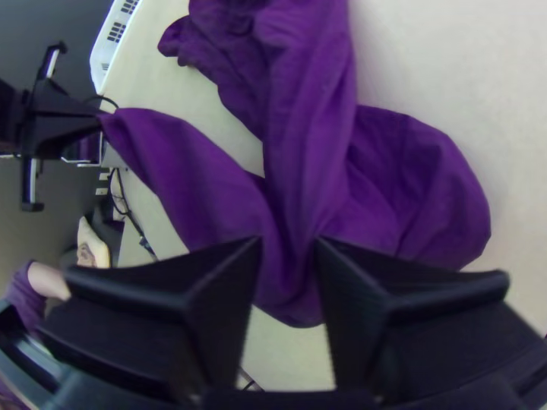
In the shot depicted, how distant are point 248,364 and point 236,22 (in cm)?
45.5

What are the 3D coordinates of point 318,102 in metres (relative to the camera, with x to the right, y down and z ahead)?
(0.030, -0.067, 0.161)

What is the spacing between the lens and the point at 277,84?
0.579 feet

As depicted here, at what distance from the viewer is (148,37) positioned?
427 mm

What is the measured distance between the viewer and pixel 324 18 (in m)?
0.17

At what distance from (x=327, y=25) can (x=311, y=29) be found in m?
0.01

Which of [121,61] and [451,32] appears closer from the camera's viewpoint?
[451,32]

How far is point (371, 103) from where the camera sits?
0.21m

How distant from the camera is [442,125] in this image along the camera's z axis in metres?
0.18

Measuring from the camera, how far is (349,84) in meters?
0.16

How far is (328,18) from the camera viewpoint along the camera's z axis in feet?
0.56

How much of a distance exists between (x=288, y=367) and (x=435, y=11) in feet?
1.46

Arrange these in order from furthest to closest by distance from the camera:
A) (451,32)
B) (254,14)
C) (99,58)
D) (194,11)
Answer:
(99,58)
(194,11)
(254,14)
(451,32)

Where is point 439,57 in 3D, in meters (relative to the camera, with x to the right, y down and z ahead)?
(0.147, -0.128, 0.169)

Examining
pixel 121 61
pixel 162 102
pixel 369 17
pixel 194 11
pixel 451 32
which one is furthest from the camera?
pixel 121 61

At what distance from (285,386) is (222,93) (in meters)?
0.40

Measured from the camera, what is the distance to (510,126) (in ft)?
0.47

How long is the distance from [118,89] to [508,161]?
0.73 m

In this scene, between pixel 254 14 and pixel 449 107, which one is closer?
pixel 449 107

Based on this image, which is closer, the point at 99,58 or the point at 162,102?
the point at 162,102

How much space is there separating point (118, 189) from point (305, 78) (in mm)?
518

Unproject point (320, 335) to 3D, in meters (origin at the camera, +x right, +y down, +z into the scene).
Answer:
(0.051, 0.152, 0.269)

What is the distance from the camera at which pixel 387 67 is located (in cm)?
19.8
